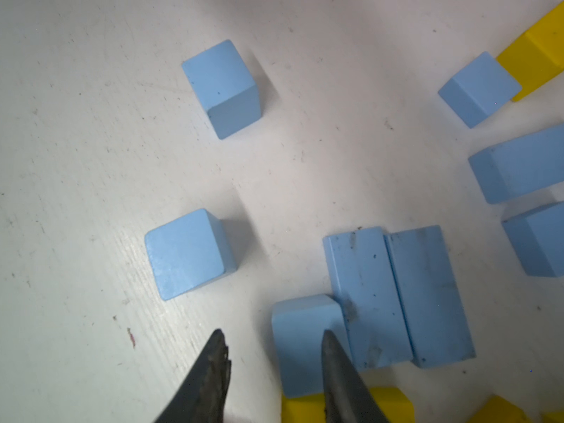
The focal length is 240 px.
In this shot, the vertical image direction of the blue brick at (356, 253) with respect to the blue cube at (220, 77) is down.
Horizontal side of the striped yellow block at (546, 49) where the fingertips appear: left
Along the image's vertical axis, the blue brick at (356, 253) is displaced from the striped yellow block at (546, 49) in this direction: down.
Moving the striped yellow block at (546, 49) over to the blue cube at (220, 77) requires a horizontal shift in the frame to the left.
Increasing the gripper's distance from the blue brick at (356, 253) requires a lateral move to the left.
